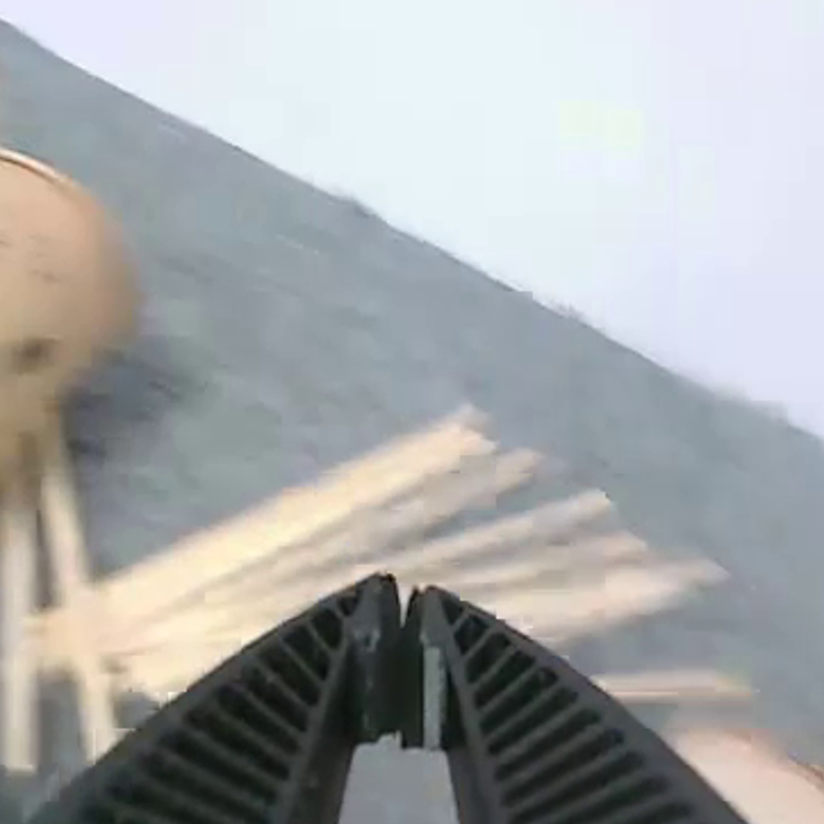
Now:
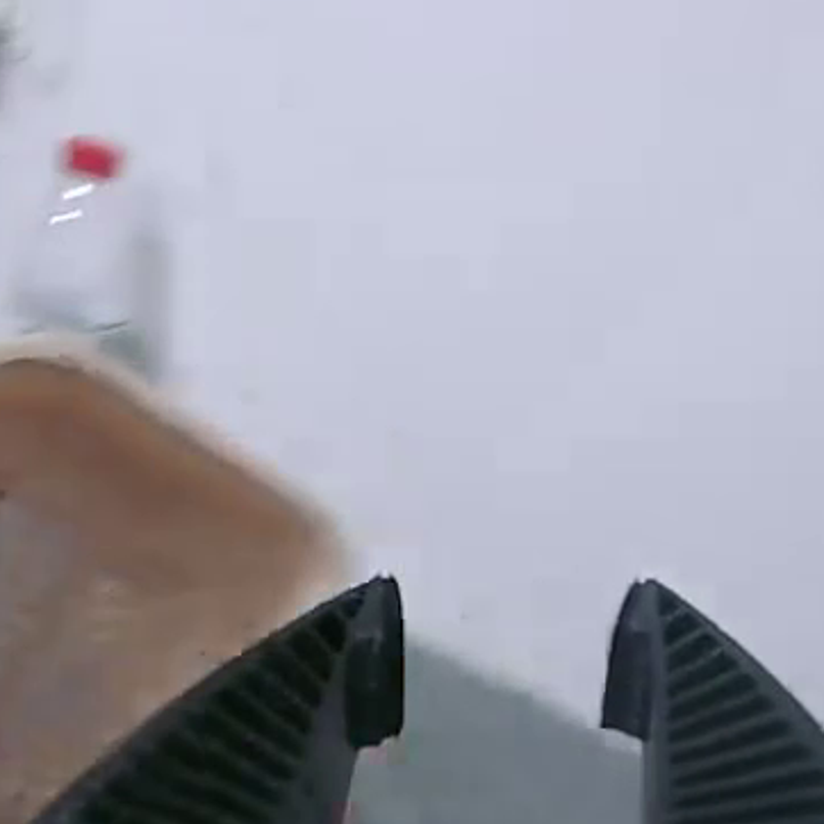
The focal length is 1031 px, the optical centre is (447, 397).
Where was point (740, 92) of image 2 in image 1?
out of view
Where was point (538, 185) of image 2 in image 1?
out of view
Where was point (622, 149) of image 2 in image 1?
out of view
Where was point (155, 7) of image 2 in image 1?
out of view
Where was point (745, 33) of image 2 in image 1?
out of view
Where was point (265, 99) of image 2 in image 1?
out of view
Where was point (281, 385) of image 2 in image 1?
out of view
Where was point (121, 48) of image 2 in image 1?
out of view
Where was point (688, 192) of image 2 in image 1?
out of view
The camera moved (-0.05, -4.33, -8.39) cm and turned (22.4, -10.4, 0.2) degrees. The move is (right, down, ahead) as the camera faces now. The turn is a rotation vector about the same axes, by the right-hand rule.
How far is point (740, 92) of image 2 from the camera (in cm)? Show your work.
Same point in image 1: out of view, so can't triangulate
Depth by eye ≈ 50.5 cm
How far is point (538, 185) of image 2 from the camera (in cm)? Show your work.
Same point in image 1: out of view, so can't triangulate
Depth by eye ≈ 55.2 cm
